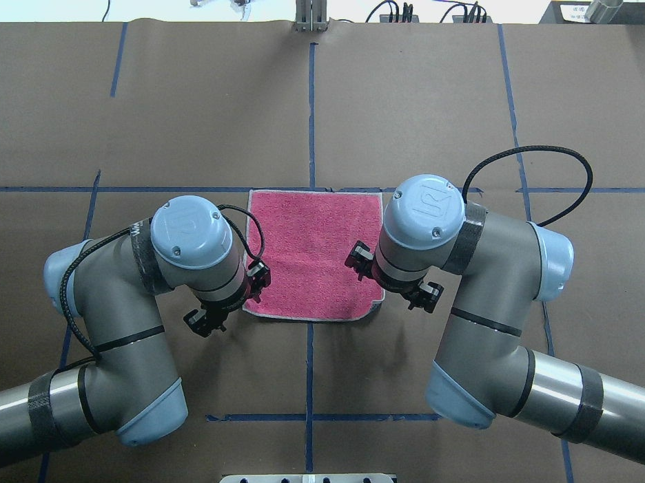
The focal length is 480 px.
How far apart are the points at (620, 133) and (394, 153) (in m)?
0.446
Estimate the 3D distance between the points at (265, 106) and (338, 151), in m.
0.178
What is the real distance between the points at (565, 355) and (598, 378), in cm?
33.1
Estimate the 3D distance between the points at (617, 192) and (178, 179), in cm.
82.1
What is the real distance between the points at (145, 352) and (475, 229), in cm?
36.1
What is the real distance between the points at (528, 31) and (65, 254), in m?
1.003
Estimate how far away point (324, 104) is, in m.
0.970
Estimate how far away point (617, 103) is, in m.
0.977
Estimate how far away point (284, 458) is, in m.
0.735
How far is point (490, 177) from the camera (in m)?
0.911
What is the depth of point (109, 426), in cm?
49.6
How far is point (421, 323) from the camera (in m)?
0.812
